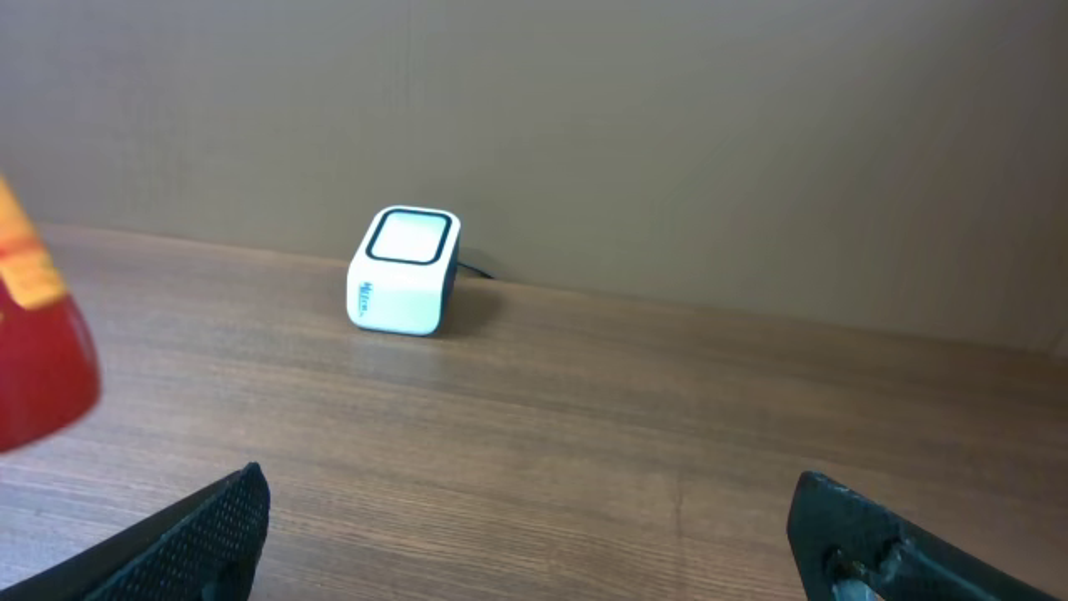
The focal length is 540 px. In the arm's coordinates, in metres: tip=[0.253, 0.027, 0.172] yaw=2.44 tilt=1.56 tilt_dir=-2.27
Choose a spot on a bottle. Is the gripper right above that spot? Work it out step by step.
Bottle: at (50, 373)
Where the gripper would land: below the image
Error right in the image ≈ -0.179 m
Error up in the image ≈ 0.102 m
Image right, in the arm's axes = (cos(yaw), sin(yaw)) = (cos(2.44), sin(2.44)) = (-0.764, 0.645)
Image up, in the arm's axes = (-sin(yaw), cos(yaw)) = (-0.645, -0.764)
Move = error right × image right + error up × image up = -0.179 × (-0.764, 0.645) + 0.102 × (-0.645, -0.764) = (0.071, -0.193) m
Target = tip + move = (0.253, 0.027) + (0.071, -0.193) = (0.324, -0.166) m
Distance to move = √(0.071² + (-0.193)²) = 0.206 m
Lined up (within 0.02 m)? 0.206 ≥ 0.02, so no
